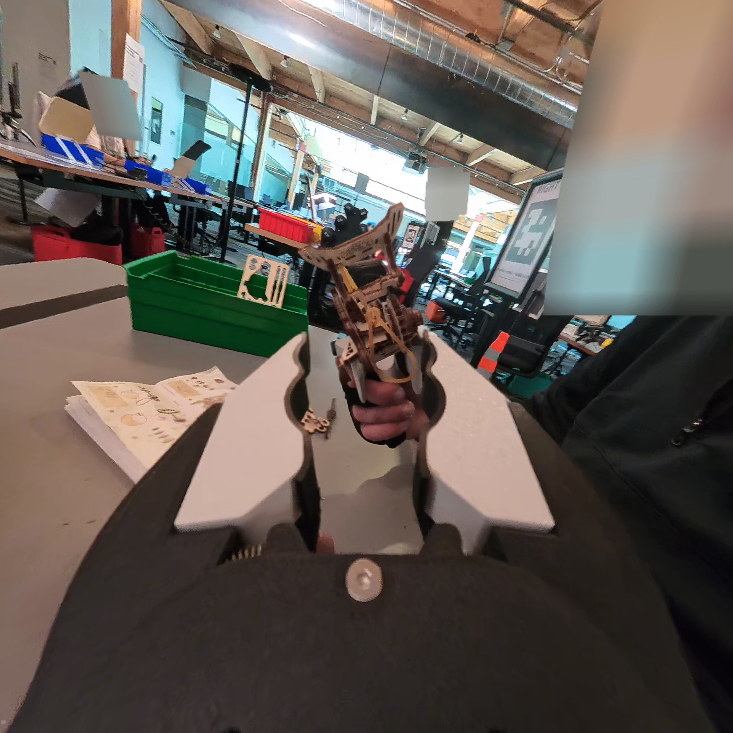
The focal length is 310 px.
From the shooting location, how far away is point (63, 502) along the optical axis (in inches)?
9.48

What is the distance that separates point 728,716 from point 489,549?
27.1cm

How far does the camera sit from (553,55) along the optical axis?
3236 millimetres

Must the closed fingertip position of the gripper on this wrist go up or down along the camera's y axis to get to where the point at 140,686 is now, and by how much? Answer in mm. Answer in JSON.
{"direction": "down", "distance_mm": 56}

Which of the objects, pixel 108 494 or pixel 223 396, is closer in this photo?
pixel 108 494

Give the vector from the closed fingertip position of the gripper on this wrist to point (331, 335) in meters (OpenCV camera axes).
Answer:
(-0.089, -0.063, 0.637)

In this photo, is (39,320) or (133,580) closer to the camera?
(133,580)

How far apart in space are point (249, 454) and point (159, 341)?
0.52 metres

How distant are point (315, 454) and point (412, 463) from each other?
0.14 metres

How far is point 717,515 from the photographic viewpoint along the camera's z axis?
0.689ft

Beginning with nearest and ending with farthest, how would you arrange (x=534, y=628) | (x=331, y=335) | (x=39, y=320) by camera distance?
(x=534, y=628) < (x=39, y=320) < (x=331, y=335)

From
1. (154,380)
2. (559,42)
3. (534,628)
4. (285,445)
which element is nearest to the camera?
(534,628)

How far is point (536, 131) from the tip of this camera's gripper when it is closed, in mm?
4926

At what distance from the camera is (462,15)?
10.317 feet

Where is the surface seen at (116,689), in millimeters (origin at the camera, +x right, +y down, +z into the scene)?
(-32, 41, 39)

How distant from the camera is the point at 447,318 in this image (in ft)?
15.24

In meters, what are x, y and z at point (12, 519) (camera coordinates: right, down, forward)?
(-0.253, 0.109, 0.220)

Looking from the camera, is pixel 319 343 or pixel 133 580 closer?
pixel 133 580

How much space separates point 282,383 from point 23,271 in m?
0.77

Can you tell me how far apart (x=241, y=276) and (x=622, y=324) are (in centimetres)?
581.3

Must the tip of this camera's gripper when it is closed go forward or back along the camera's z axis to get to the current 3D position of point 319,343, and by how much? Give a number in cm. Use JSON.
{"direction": "forward", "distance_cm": 56.2}

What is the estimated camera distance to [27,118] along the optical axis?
184.39 inches

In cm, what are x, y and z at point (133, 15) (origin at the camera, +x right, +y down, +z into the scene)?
(-232.2, -349.8, 306.4)

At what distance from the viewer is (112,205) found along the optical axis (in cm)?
255.2

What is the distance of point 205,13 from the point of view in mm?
3242

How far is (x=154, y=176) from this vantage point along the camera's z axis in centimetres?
264.8
